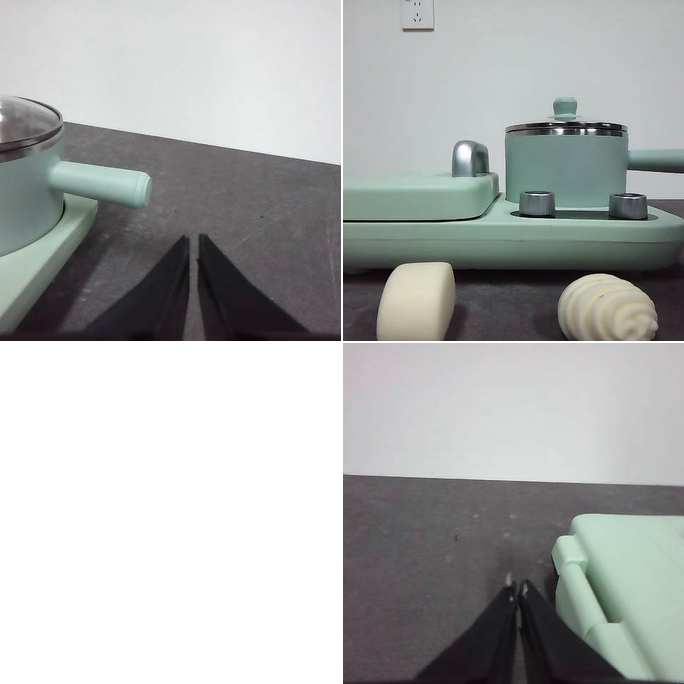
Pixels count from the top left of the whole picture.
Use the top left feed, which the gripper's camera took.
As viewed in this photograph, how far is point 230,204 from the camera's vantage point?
19.16 inches

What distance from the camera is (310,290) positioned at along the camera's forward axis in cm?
33.2

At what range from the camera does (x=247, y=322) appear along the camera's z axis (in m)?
0.068

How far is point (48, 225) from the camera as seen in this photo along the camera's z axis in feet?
0.963

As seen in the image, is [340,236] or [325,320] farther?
[340,236]

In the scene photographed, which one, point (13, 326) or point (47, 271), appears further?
point (47, 271)

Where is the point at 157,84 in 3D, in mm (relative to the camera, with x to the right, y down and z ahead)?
(-27, -189, 710)

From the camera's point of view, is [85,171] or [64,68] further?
[64,68]

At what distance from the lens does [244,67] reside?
0.664 meters

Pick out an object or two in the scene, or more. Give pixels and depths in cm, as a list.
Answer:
- straight side handle (102, 183): 26.6 cm
- small steamer (4, 198): 24.6 cm

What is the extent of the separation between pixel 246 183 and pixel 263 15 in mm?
335

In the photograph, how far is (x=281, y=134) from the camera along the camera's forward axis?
70.2 cm

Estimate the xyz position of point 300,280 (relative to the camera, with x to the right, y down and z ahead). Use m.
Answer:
(0.142, 0.121, 0.346)

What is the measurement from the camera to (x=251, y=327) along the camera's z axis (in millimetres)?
66

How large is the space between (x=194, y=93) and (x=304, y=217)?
1.194 ft

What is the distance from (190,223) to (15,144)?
250mm

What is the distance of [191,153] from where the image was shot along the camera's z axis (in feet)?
2.189

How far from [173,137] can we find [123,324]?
688mm
